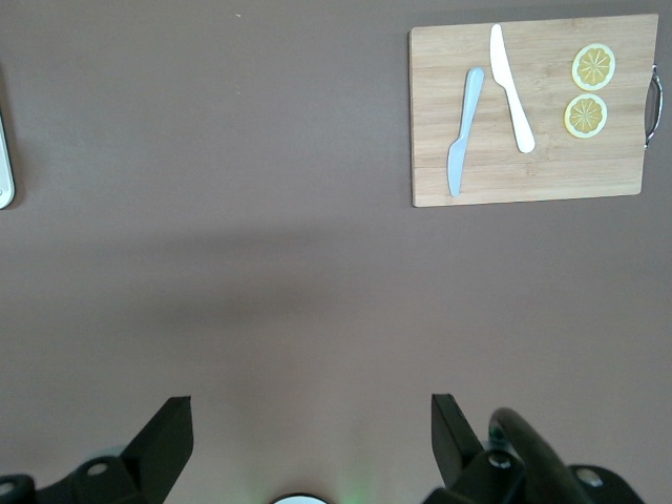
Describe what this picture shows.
A grey surface is seen from above, with a wooden cutting board holding two knives and two lemon slices at the upper right, part of a white object at the left edge, and black gripper parts along the bottom.
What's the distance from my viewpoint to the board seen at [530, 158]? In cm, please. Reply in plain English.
Roughly 57 centimeters.
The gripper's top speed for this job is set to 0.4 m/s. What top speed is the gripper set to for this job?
The gripper's top speed is set to 0.4 m/s.
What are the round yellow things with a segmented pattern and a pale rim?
Lemon slices
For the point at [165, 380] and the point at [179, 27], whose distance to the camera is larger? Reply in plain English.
The point at [165, 380] is farther.
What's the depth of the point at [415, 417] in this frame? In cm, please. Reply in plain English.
Somewhere near 66 centimeters.
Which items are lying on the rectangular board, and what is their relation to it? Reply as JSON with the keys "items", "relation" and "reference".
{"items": ["light blue knife", "white knife", "two lemon slices"], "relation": "on", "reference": "wooden cutting board"}
